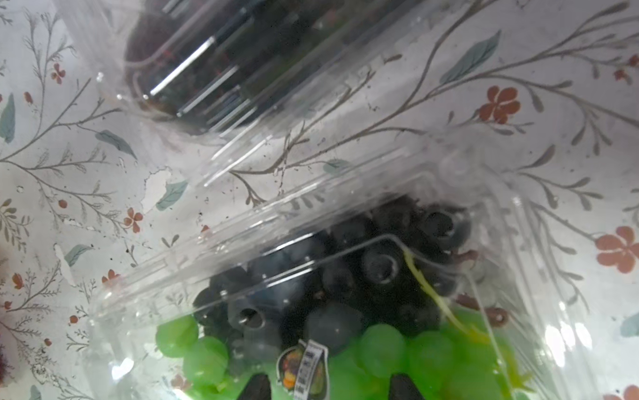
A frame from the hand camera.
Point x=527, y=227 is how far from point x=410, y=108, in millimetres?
71 millimetres
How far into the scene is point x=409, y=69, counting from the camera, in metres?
0.147 metres
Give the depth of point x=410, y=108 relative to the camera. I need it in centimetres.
14.8 centimetres
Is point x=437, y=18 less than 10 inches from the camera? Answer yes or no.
yes
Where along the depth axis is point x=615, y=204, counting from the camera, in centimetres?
12.4 centimetres
